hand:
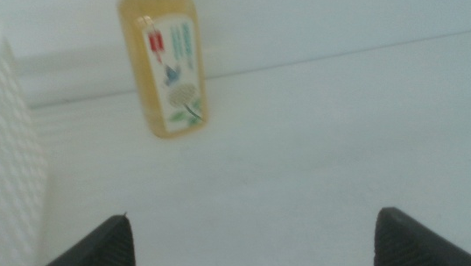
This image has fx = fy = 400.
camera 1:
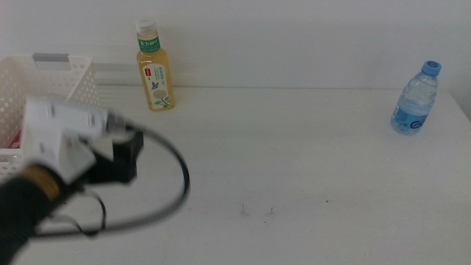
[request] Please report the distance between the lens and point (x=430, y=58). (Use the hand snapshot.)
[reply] 0.494 m.
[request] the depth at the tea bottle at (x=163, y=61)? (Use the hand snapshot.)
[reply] 0.331 m.
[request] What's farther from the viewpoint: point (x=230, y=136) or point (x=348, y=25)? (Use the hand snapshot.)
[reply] Point (x=348, y=25).
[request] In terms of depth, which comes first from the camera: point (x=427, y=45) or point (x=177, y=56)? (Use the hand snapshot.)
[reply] Point (x=177, y=56).
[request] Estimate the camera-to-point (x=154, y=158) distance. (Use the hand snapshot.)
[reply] 0.383 m.
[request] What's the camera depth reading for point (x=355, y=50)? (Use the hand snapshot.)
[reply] 0.511 m.
